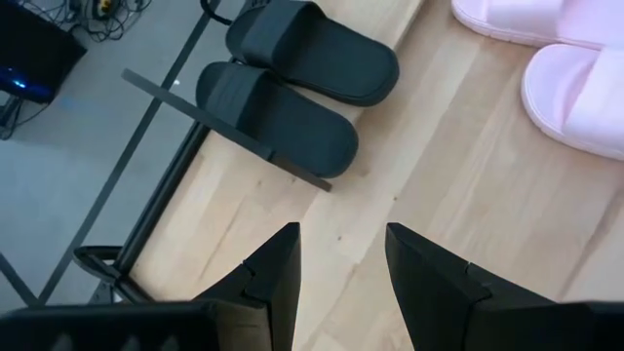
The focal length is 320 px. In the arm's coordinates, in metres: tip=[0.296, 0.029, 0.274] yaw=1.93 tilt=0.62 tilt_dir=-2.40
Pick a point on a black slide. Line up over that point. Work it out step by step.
Black slide: pixel (244, 94)
Spot straight below the gripper: (386, 243)
Gap right in the image ≈ -0.147 m
Gap up in the image ≈ 0.171 m
Image right, in the arm's axes = (cos(yaw), sin(yaw)) = (cos(1.93), sin(1.93)) = (-0.352, 0.936)
Image up, in the arm's axes = (-sin(yaw), cos(yaw)) = (-0.936, -0.352)
Move = gap right × image right + gap up × image up = -0.147 × (-0.352, 0.936) + 0.171 × (-0.936, -0.352) = (-0.108, -0.198) m
Target = tip + move = (0.296, 0.029) + (-0.108, -0.198) = (0.188, -0.169) m
Distance to move = √((-0.108)² + (-0.198)²) = 0.226 m
Lined up before the move (within 0.02 m)? 0.226 ≥ 0.02, so no
